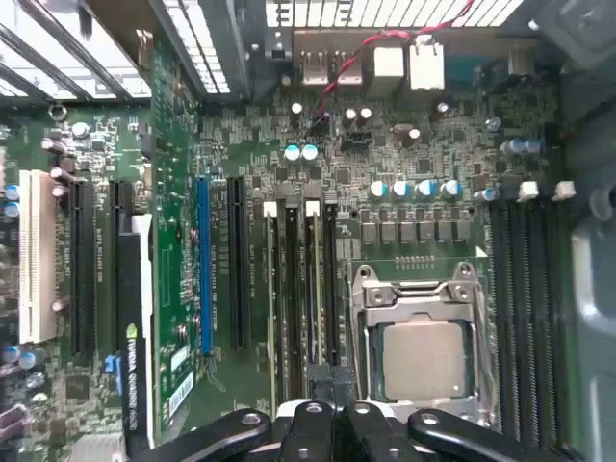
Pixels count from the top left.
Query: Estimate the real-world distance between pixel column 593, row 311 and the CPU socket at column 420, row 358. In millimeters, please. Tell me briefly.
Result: That's roughly 98 millimeters.
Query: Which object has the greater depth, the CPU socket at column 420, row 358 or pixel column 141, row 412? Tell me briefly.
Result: The CPU socket at column 420, row 358 is the more distant one.
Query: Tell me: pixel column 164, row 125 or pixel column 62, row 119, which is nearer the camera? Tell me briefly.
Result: The closer one is pixel column 164, row 125.
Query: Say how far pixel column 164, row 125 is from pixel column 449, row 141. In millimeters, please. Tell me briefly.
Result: Best guess: 153 millimeters.
